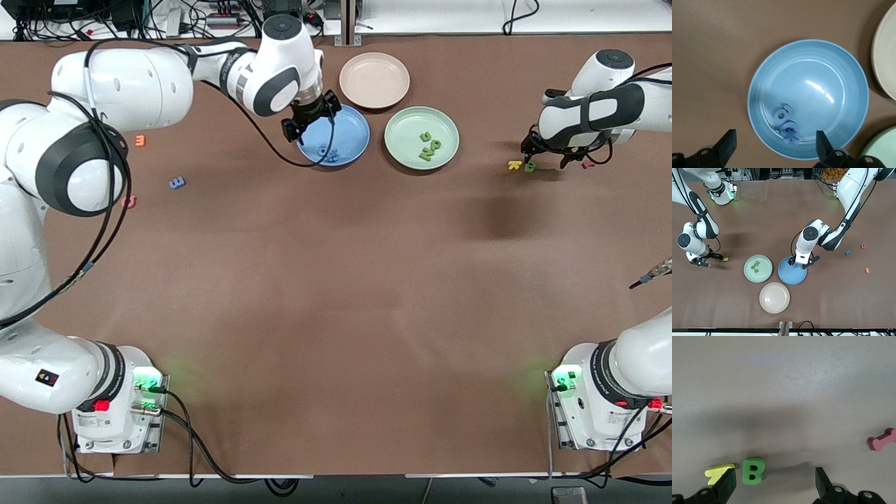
From the hand's current position, the yellow letter at (718, 473) is to the left.
For the arm to point straight at the yellow letter at (718, 473), its up/down shift in the gripper's own frame is 0.3 cm down.
